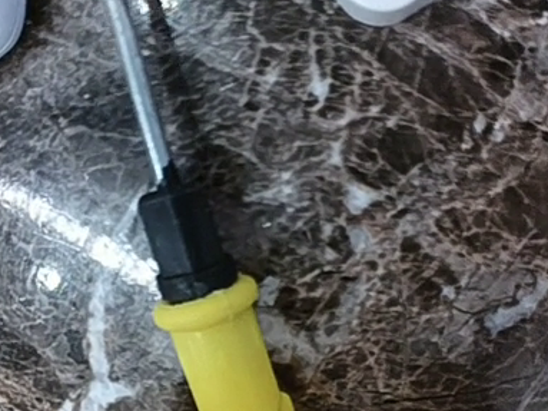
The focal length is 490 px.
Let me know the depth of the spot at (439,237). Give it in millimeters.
86 millimeters
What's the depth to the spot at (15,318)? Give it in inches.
4.1 inches
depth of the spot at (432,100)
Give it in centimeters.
8.3 centimeters
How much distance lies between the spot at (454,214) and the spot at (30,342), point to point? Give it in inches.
3.8 inches
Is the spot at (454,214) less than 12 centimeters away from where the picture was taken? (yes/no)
yes
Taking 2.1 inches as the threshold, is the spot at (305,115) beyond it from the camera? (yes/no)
yes
